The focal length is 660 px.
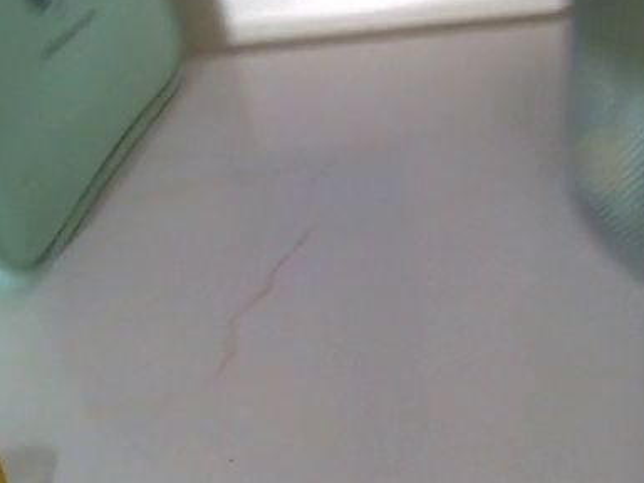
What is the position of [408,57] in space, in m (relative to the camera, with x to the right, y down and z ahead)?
(0.062, -0.132, 0.471)

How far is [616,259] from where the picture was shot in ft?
0.951

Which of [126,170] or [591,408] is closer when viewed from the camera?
[591,408]

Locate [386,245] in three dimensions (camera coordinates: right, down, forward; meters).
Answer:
(0.032, 0.002, 0.323)

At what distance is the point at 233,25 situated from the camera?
543mm

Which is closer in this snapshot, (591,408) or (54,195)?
(591,408)

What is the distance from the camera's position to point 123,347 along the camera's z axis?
0.301 m

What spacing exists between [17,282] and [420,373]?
209 mm

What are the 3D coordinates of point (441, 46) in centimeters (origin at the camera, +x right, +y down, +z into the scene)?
(8.7, -14.2, 47.6)

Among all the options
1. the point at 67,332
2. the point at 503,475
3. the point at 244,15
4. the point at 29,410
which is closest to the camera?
the point at 503,475

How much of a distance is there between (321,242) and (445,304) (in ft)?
0.247

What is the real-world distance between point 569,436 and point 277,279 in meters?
0.147

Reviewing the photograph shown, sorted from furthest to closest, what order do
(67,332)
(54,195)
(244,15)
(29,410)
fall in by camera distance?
(244,15) → (54,195) → (67,332) → (29,410)

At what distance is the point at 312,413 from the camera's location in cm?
25.7

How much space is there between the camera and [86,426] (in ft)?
0.888

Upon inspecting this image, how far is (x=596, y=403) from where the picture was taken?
23.9 cm

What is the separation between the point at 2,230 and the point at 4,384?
73 mm

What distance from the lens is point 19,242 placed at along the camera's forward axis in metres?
0.328

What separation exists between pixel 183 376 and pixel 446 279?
123 mm

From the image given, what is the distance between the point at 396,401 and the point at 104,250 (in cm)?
18.8

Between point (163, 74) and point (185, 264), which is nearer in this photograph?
point (185, 264)

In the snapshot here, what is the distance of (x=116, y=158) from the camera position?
16.37 inches

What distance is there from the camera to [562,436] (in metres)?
0.232
